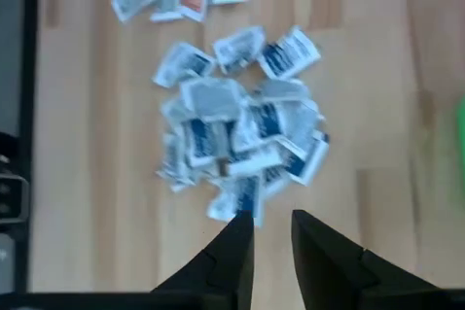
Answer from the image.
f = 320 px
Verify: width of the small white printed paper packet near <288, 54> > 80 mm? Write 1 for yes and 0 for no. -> 0
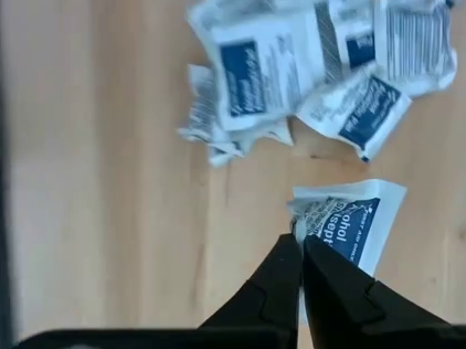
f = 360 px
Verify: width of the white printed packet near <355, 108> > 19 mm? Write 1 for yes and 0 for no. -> 1
